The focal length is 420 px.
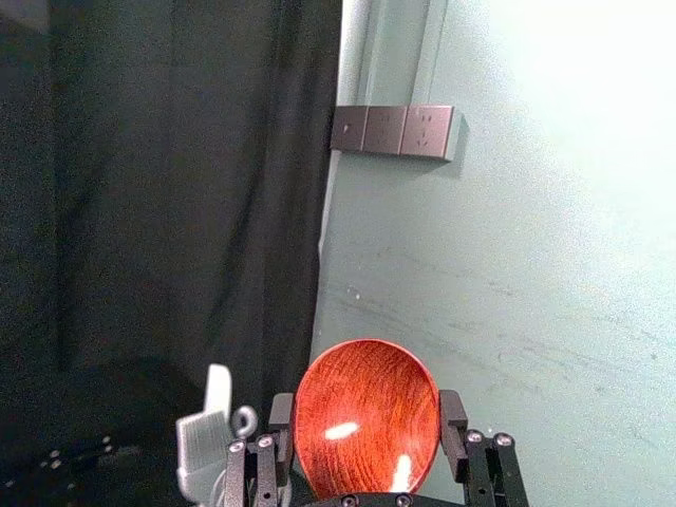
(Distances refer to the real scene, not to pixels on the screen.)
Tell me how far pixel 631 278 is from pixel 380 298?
0.422 metres

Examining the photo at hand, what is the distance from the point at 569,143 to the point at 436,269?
0.962 ft

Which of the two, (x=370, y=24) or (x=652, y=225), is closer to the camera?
(x=652, y=225)

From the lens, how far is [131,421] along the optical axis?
64.0 cm

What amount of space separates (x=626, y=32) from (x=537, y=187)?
231 millimetres

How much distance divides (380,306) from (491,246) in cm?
25.5

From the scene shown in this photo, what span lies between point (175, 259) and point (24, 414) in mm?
335

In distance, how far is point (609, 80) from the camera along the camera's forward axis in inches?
22.73

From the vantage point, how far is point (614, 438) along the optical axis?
58.6cm

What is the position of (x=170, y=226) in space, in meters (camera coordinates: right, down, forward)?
(-0.315, -0.053, 0.782)

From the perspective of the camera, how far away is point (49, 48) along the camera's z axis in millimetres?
599

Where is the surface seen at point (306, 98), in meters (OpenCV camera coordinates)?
(-0.063, -0.321, 0.855)

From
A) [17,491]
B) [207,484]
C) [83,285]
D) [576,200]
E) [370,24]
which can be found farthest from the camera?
[370,24]

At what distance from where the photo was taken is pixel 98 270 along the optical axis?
0.727 metres

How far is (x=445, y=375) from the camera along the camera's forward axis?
2.470 feet

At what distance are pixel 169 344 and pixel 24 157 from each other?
1.395 feet

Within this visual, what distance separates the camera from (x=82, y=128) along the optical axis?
0.653 meters

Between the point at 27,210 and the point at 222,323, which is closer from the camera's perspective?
the point at 27,210

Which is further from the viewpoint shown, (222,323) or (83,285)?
(222,323)

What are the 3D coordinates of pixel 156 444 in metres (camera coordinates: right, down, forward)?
(-0.260, 0.273, 0.595)

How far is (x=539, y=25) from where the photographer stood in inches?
24.99

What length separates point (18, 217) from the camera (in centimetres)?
61.9

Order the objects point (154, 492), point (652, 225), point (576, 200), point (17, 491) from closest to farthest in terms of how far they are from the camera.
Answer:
point (17, 491) → point (154, 492) → point (652, 225) → point (576, 200)
